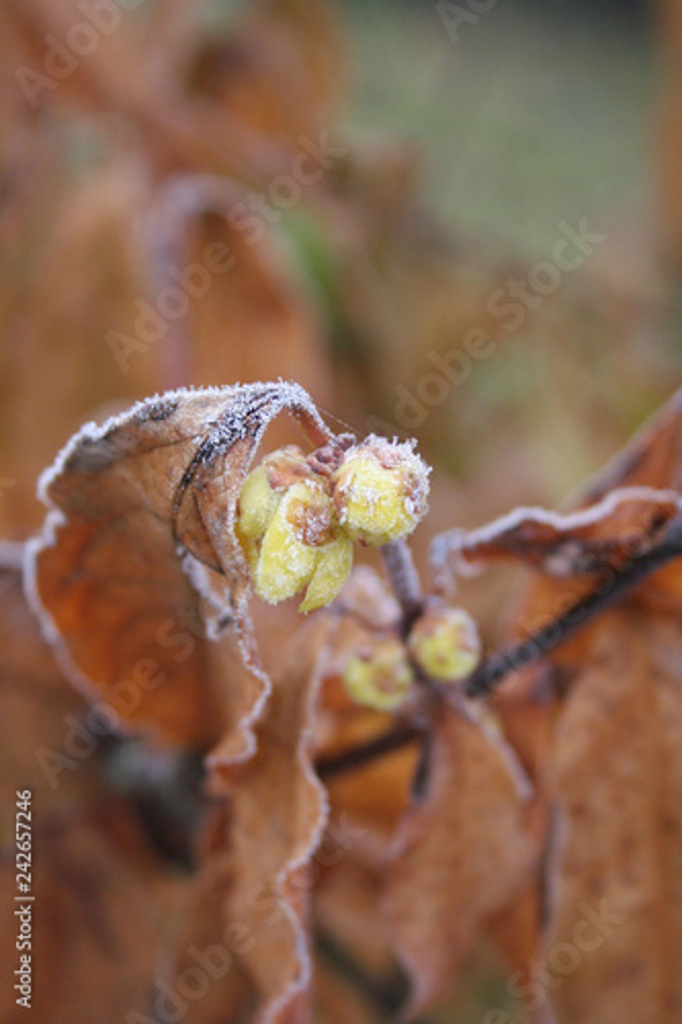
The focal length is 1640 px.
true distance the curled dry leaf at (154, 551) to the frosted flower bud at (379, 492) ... 4 centimetres.
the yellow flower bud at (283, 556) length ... 1 centimetre.
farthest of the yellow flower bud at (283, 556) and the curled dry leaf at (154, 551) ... The curled dry leaf.
